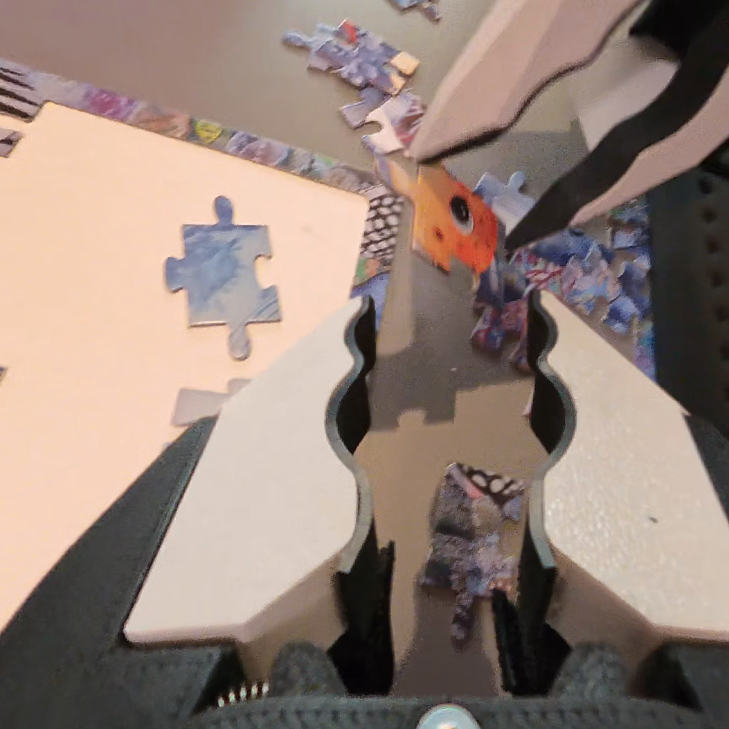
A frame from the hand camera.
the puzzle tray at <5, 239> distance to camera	230 mm
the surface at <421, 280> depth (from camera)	253 mm
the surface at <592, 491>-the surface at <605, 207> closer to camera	the surface at <592, 491>
